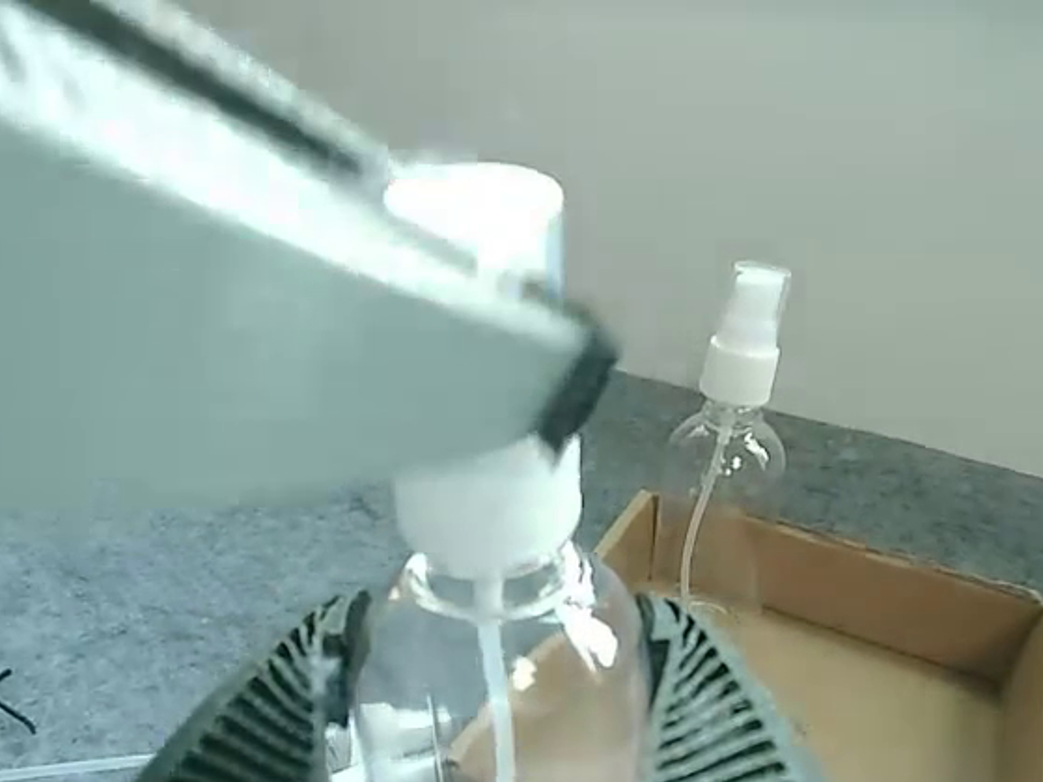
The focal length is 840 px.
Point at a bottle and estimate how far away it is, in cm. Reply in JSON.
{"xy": [724, 456], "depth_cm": 28.2}
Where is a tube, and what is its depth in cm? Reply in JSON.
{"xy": [489, 592], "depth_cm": 10.0}
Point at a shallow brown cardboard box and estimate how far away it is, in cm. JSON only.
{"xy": [920, 676], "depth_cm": 31.3}
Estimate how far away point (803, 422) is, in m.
0.47
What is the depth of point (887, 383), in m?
0.45
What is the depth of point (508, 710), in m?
0.10
